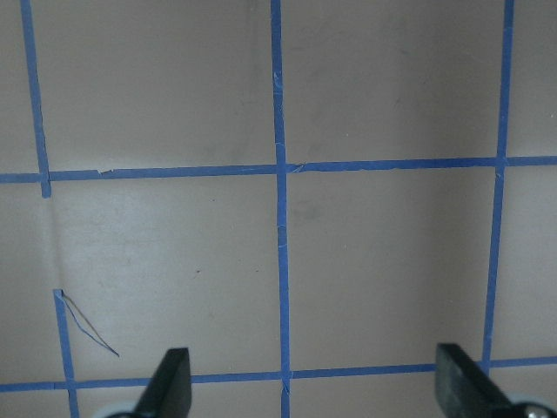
What depth does the camera see the spot at [420, 291] at, in millimetres? Format: JSON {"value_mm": 462}
distance from camera to the spot at [330, 70], in millimetres? Format: JSON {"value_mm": 413}
Find the distance between the spot at [422, 336] and the spot at [330, 70]. Use millimetres. Format: JSON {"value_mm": 320}
Tell me the distance between the spot at [266, 249] and the spot at [341, 22]. Use millimetres. Format: JSON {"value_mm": 249}
Where along the depth axis is the spot at [422, 336], counting from the camera, in millimetres? Format: JSON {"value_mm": 472}
Tell me the distance between the spot at [420, 291] and the spot at [267, 134]. Use millimetres. Format: JSON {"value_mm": 249}
